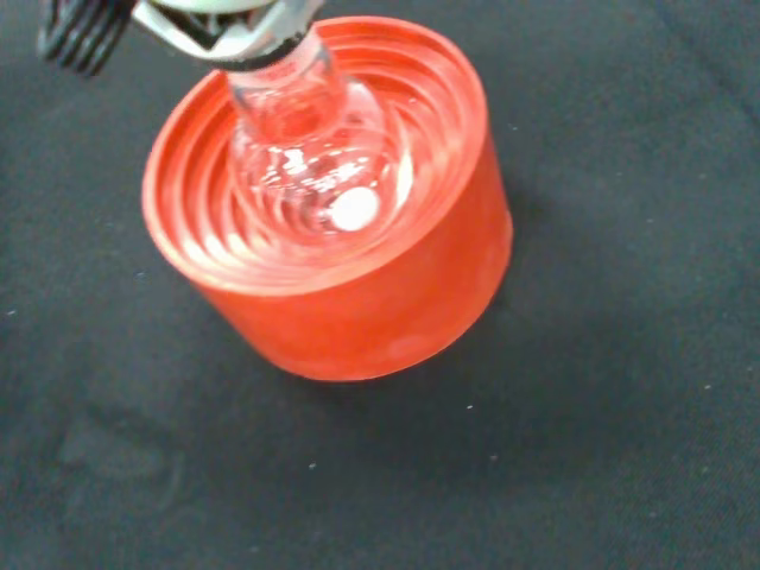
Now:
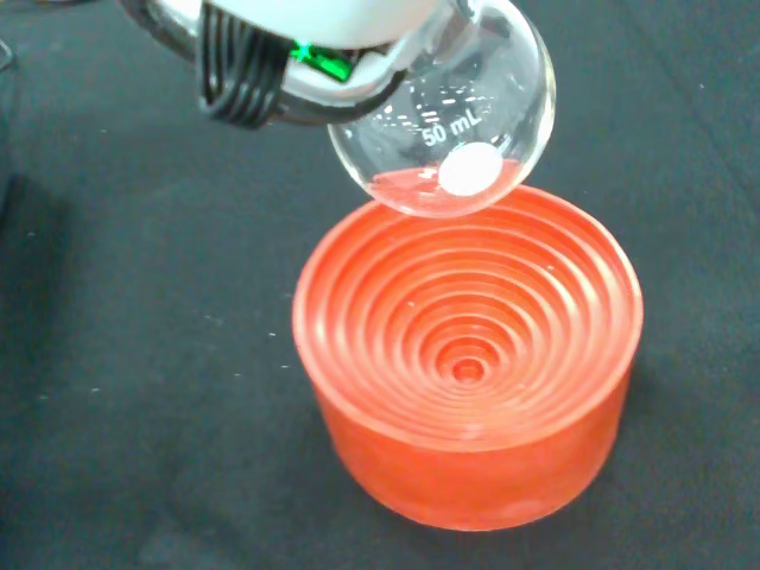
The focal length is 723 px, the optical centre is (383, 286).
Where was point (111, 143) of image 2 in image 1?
[7, 75]
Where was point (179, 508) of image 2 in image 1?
[93, 406]
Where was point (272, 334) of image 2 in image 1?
hidden
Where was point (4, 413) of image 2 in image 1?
out of view
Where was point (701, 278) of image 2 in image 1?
[593, 89]
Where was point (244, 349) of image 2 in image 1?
[144, 249]
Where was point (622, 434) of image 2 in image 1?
[513, 259]
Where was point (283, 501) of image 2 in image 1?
[189, 383]
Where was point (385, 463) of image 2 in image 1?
[253, 323]
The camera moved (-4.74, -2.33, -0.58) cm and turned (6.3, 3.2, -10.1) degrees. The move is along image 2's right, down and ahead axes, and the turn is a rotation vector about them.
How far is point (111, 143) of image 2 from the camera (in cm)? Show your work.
In image 1: (7, 75)
Lens distortion: small
Without the rotation = (7, 75) rotated by (-6.3, -3.2, 10.1) degrees = (3, 88)
Parallax in x = 3 - 111 = -108 px
Pixels from centre = 3 - 383 = -380 px
Depth = (focal length * move right - pixels from centre * move ahead) / parallax = (723 * (-4.74) - (-380) * (-0.58)) / (-108) = (-3427.02 - 220.4) / (-108) = -3647.42 / (-108) = 33.8 cm
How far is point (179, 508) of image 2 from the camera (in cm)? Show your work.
In image 1: (93, 406)
Lens distortion: small
Without the rotation = (93, 406) rotated by (-6.3, -3.2, 10.1) degrees = (14, 434)
Parallax in x = 14 - 179 = -165 px
Pixels from centre = 14 - 383 = -369 px
Depth = (focal length * move right - pixels from centre * move ahead) / parallax = (723 * (-4.74) - (-369) * (-0.58)) / (-165) = (-3427.02 - 214.02) / (-165) = -3641.04 / (-165) = 22.1 cm
